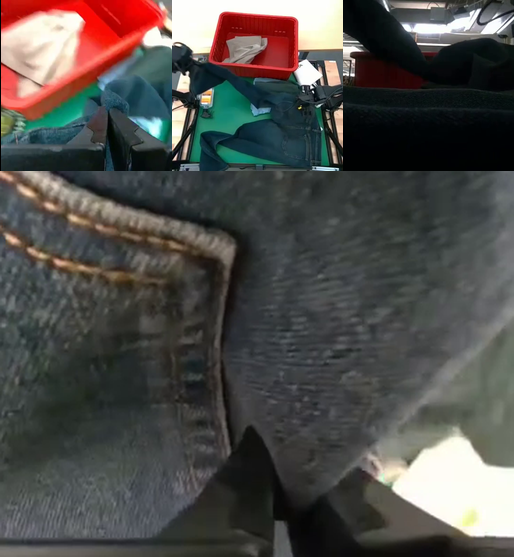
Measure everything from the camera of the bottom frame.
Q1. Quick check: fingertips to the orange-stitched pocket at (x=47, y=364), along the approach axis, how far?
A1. 9 millimeters

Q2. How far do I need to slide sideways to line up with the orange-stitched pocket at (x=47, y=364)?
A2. left 55 millimeters

